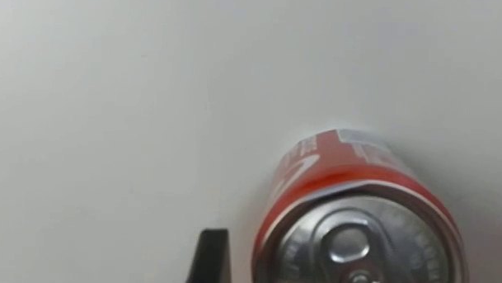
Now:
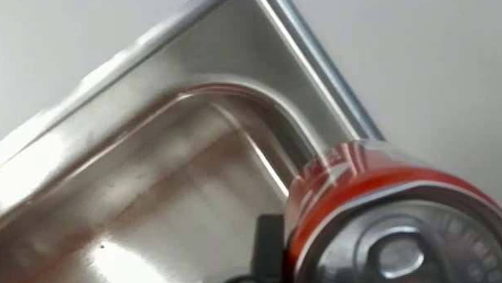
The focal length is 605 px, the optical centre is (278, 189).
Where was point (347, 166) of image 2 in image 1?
moved
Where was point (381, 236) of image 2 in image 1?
moved
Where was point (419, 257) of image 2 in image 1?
moved
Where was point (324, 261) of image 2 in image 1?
moved
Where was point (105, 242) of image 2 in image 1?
out of view
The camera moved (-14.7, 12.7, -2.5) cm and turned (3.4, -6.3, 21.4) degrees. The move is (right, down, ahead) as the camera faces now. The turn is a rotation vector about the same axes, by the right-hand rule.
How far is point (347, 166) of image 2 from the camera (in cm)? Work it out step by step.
Match in image 1: it moved, so can't triangulate
Estimated depth ≈ 16.2 cm
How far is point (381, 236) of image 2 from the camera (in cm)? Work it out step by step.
Match in image 1: it moved, so can't triangulate
Estimated depth ≈ 14.1 cm
